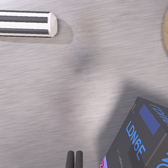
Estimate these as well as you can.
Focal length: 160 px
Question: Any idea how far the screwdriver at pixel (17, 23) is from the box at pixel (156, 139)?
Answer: As the crow flies, the screwdriver at pixel (17, 23) to the box at pixel (156, 139) is 14.0 cm.

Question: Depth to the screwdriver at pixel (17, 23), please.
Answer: In camera coordinates, the screwdriver at pixel (17, 23) has a depth of 13.3 cm.

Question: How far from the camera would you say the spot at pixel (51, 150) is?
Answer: The estimated depth of the spot at pixel (51, 150) from the camera is 19.7 cm.

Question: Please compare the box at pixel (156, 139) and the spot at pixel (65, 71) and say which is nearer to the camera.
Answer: Weighing the box at pixel (156, 139) against the spot at pixel (65, 71) for camera distance, the nearer is the box at pixel (156, 139).

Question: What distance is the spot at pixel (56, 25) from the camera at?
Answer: Seen from the camera, the spot at pixel (56, 25) lies at a depth of 14.6 cm.

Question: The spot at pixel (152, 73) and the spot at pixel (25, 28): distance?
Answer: From the spot at pixel (152, 73) to the spot at pixel (25, 28) it is 12.7 cm.

